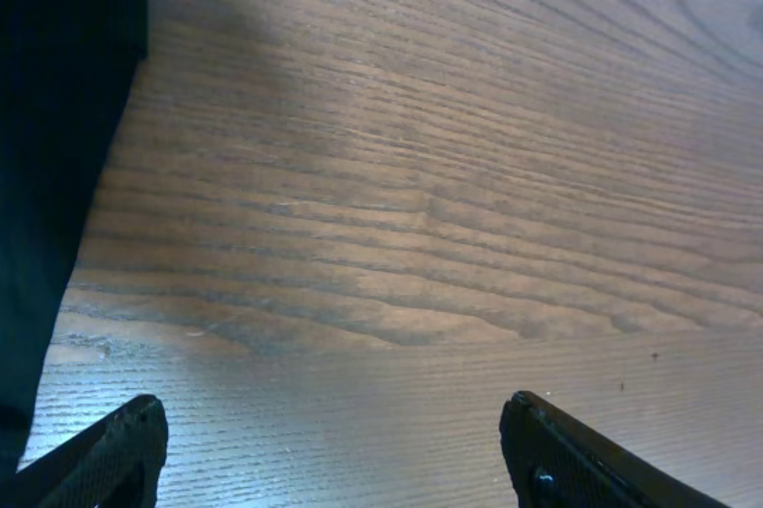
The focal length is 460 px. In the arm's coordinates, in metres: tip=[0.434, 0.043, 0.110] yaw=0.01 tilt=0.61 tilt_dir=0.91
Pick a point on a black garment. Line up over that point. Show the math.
Black garment: pixel (7, 72)
Going straight down, the gripper lands at: (224, 331)
Error right in the picture: about -0.082 m
Error up in the picture: about 0.100 m
Picture right, in the arm's axes = (cos(yaw), sin(yaw)) = (cos(0.01), sin(0.01)) = (1.000, 0.010)
Picture up, in the arm's axes = (-sin(yaw), cos(yaw)) = (-0.010, 1.000)
Move = error right * picture right + error up * picture up = -0.082 * (1.000, 0.010) + 0.100 * (-0.010, 1.000) = (-0.083, 0.099) m
Target = tip + move = (0.434, 0.043) + (-0.083, 0.099) = (0.351, 0.142) m
Distance to move = sqrt((-0.083)^2 + 0.099^2) = 0.129 m
Lined up to begin with (within 0.02 m)? 0.129 >= 0.02, so no
